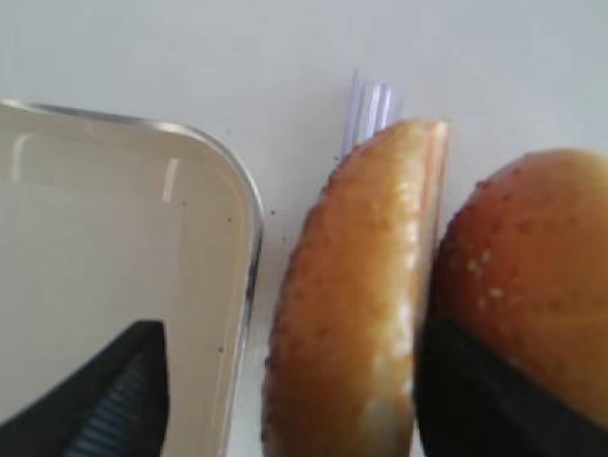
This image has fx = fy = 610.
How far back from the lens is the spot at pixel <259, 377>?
0.196 meters

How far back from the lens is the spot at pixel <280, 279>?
0.192 meters

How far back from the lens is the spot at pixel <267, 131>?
0.188 meters

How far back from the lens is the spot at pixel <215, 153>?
0.190 meters

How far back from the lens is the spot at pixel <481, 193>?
0.126 meters

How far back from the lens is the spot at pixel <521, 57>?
0.177 meters

